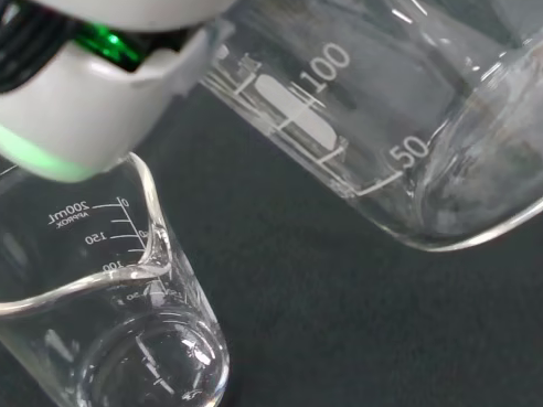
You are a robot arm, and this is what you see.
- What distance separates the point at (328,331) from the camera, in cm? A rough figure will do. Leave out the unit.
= 27
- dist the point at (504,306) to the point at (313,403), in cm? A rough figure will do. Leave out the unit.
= 8
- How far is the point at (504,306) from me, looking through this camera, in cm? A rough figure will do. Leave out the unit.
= 26
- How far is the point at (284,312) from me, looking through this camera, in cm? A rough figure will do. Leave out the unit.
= 28
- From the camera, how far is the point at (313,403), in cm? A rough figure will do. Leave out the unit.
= 25
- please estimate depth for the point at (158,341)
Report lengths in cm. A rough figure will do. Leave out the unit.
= 27
